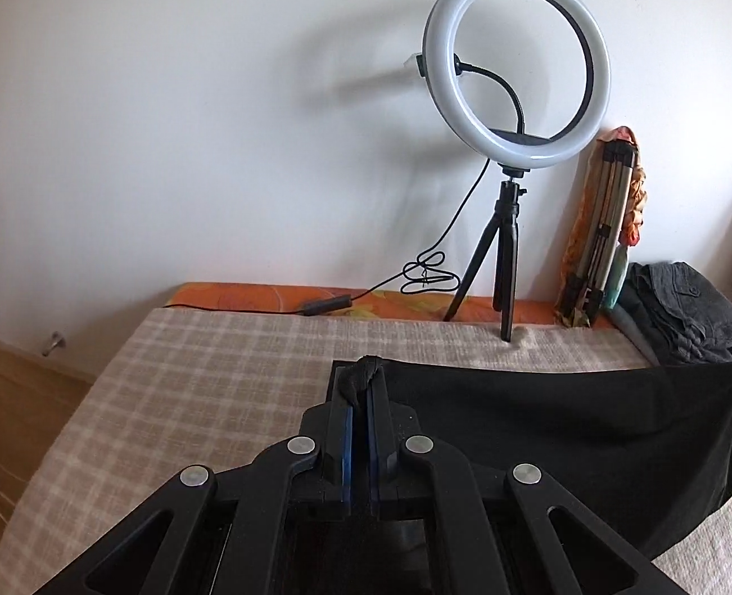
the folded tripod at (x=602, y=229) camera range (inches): 17
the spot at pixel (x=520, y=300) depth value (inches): 22
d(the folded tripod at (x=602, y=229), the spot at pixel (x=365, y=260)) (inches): 15
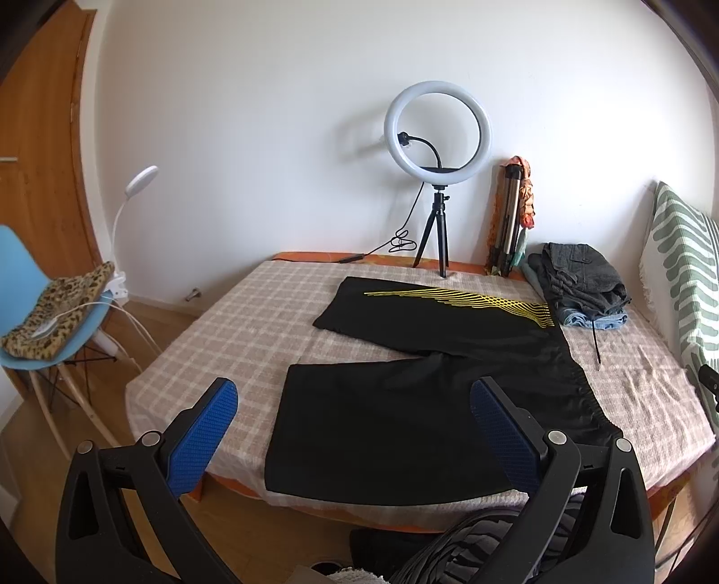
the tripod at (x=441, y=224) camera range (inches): 25
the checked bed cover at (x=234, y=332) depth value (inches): 19
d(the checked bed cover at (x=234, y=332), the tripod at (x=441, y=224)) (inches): 21
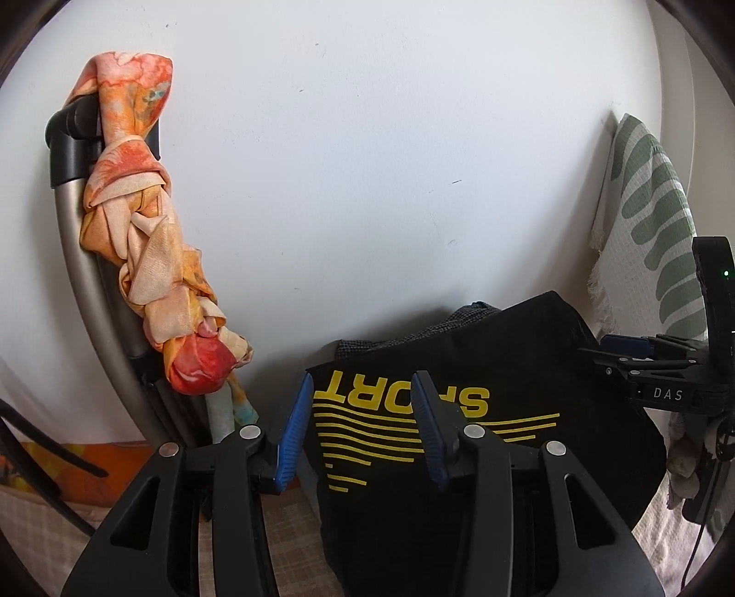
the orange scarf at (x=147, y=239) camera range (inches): 3
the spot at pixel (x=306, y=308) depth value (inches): 8
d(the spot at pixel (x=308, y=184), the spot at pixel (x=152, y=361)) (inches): 5
